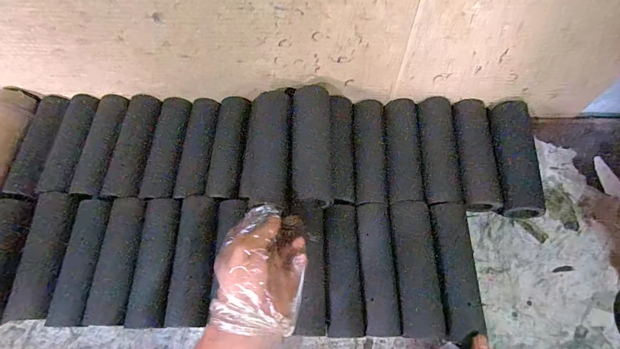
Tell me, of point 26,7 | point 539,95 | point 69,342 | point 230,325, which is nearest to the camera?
point 230,325

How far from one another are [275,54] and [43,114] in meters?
0.41

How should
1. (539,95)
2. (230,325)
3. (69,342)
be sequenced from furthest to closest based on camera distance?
(539,95)
(69,342)
(230,325)

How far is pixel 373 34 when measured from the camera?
444 millimetres

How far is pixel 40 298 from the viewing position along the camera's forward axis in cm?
46.3

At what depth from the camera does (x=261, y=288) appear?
339 millimetres

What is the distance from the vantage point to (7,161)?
521mm

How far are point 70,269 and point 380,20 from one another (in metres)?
0.53

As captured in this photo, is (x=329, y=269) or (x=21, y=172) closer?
(x=329, y=269)

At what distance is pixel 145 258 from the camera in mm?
481

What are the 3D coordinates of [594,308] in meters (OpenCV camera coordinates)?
(0.386, 0.181, 0.459)

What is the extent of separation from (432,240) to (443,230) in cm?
2.1

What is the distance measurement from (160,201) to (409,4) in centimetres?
43.9

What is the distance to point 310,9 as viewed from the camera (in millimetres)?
414

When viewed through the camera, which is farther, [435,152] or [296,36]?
[435,152]

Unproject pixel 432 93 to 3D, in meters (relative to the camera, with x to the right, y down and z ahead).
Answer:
(0.196, -0.129, 0.542)

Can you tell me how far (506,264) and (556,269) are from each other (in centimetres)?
6.7

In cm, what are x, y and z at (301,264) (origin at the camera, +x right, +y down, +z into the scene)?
(-1.0, 10.1, 38.0)

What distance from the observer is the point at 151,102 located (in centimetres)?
57.5

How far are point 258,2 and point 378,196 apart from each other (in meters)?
0.30

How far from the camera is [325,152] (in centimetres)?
50.8

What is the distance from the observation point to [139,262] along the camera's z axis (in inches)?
18.88

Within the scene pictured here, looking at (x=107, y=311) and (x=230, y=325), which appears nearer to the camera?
(x=230, y=325)
